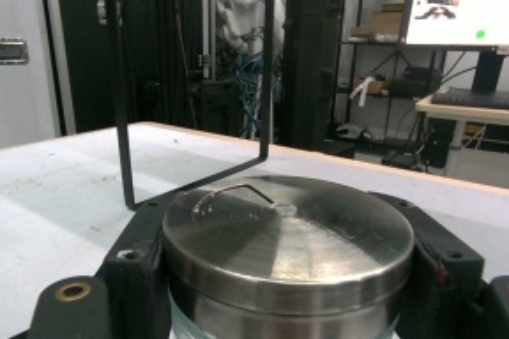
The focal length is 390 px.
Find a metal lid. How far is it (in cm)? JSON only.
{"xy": [287, 246], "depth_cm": 7.3}
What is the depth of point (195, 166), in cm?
43.9
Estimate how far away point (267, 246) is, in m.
0.073
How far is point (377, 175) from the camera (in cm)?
42.1
